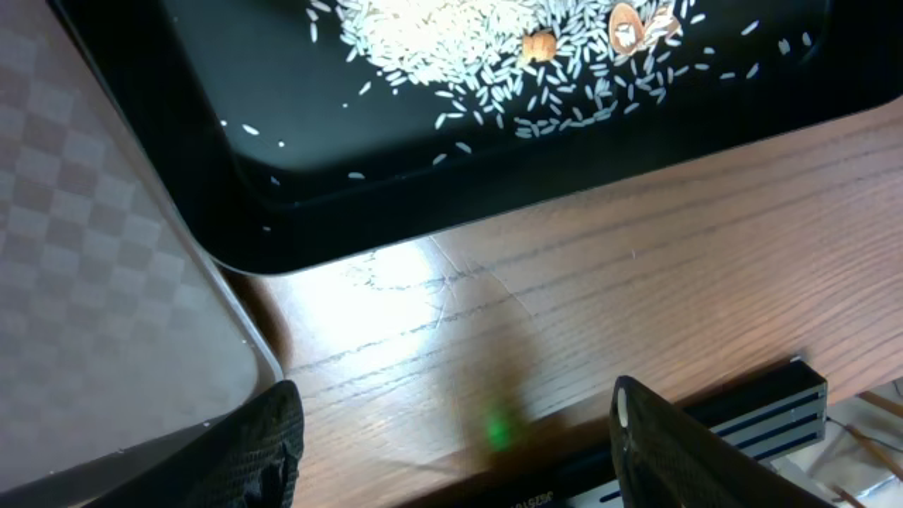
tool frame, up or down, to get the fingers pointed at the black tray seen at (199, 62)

Up

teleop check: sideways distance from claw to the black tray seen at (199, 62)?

Left by 89 millimetres

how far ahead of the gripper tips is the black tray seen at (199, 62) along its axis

Approximately 102 millimetres

